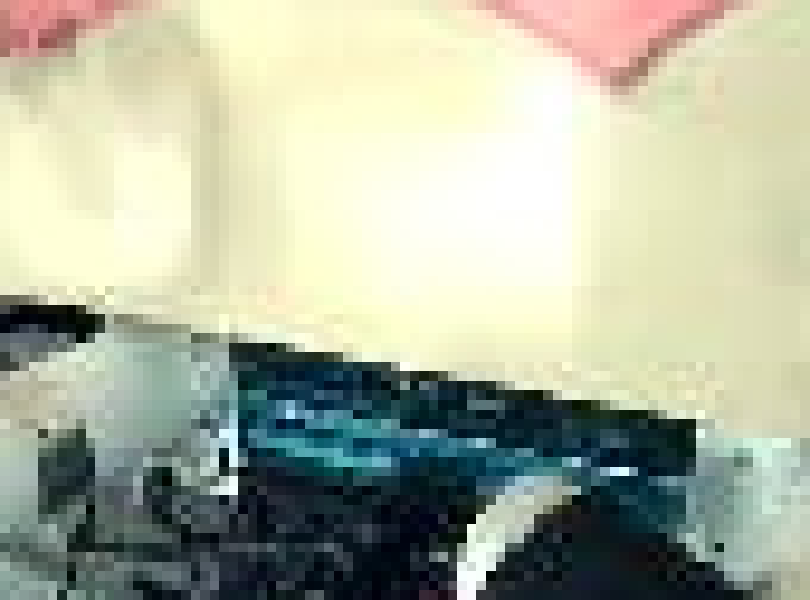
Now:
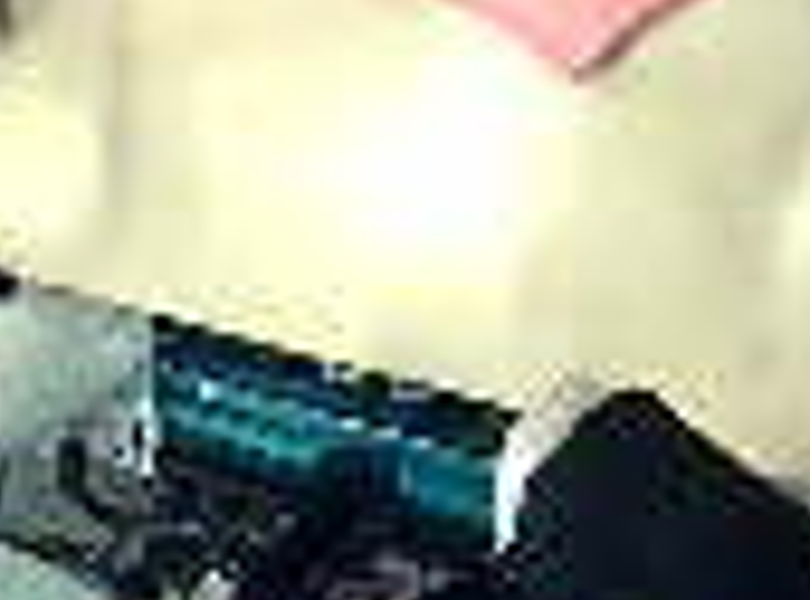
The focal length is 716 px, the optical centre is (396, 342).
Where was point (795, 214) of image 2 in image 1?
out of view
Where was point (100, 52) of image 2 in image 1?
[182, 71]
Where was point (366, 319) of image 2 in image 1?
[438, 328]
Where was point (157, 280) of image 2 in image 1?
[233, 305]
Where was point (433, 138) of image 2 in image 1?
[495, 151]
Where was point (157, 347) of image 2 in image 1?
[238, 372]
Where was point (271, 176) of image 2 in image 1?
[344, 194]
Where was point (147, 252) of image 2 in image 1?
[225, 275]
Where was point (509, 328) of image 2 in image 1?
[573, 327]
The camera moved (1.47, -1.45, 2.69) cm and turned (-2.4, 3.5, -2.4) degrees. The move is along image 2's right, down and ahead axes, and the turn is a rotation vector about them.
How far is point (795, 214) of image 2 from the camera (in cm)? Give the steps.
Match in image 1: out of view, so can't triangulate
Estimated depth ~ 25.2 cm
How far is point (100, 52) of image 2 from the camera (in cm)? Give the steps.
Match in image 1: (182, 71)
Lens distortion: too large to triangulate
Estimated depth ~ 36.2 cm
